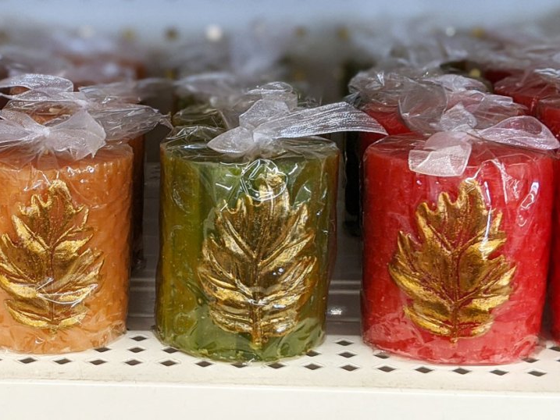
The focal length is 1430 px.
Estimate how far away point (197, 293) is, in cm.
62.9
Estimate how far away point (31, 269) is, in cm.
62.6
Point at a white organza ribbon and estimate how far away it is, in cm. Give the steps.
Location: (289, 125)
Endpoints: (207, 144), (375, 120)
Apparent size = √((375 − 207)² + (144 − 120)²) = 170 px
Real size ≈ 7.5 cm
Distance from the camera = focal length × real size ÷ apparent size = 1430 × 7.5 ÷ 170 = 63.1 cm
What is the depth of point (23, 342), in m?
0.639
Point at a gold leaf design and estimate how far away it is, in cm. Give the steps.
Location: (258, 264)
Endpoints: (252, 344), (269, 172)
Apparent size = √((269 − 252)² + (344 − 172)²) = 173 px
Real size ≈ 7.4 cm
Distance from the camera = focal length × real size ÷ apparent size = 1430 × 7.4 ÷ 173 = 61.2 cm
